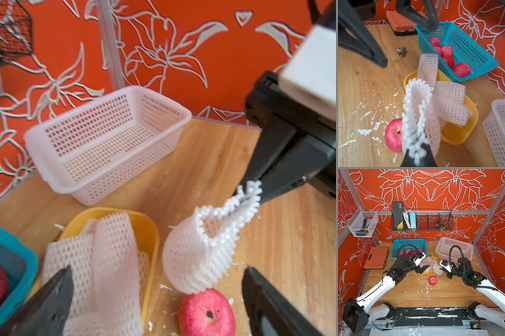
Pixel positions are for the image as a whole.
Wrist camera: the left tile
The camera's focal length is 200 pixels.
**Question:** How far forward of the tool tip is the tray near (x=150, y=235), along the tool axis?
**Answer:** The tray near (x=150, y=235) is 19.3 cm ahead.

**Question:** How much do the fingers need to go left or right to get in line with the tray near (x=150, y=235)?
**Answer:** Around 1.1 cm to the left.

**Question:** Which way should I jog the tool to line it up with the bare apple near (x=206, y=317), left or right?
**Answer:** From what I can see, right.

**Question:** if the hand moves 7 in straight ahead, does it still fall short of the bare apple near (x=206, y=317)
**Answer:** no

